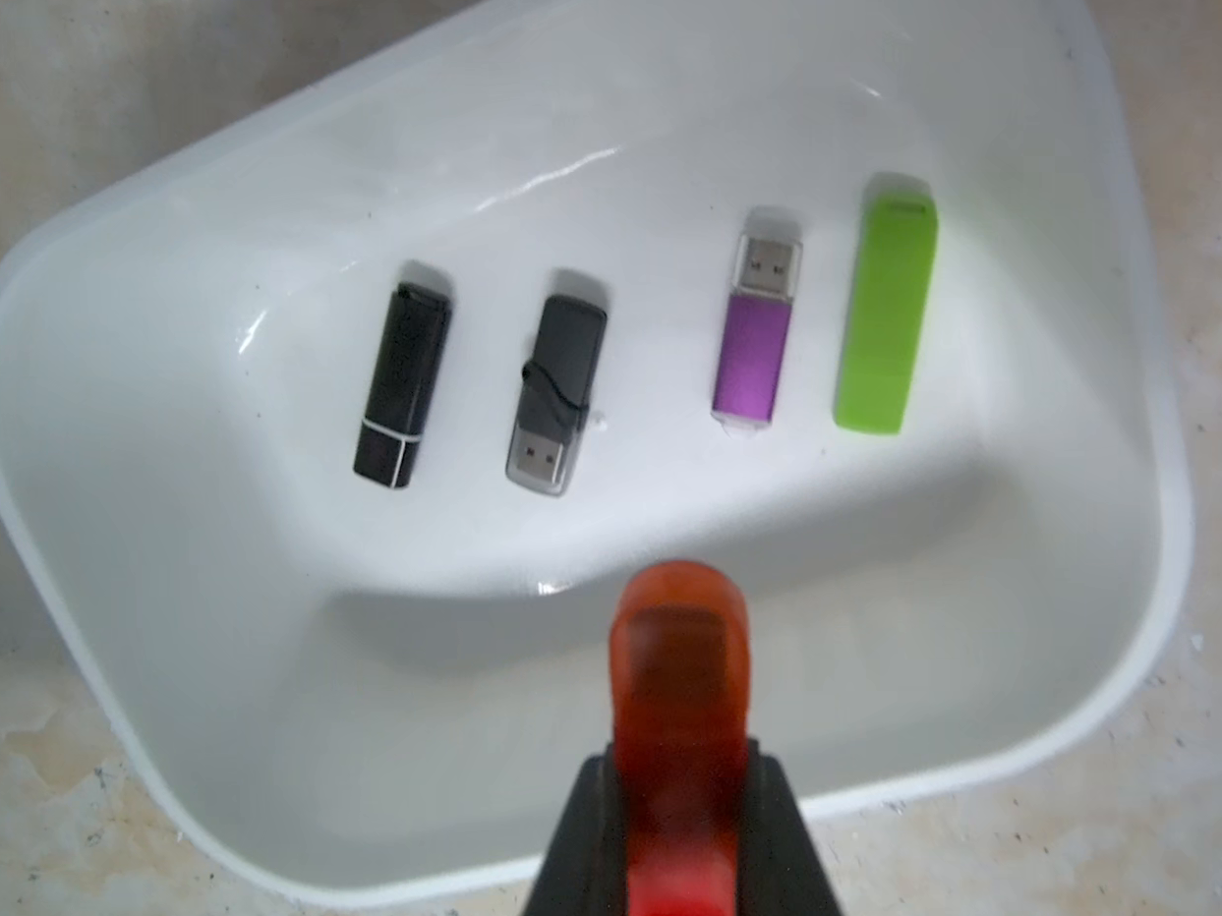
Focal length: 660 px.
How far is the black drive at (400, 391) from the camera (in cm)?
19.0
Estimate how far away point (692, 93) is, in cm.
17.2
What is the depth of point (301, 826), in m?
0.171
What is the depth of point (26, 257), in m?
0.141
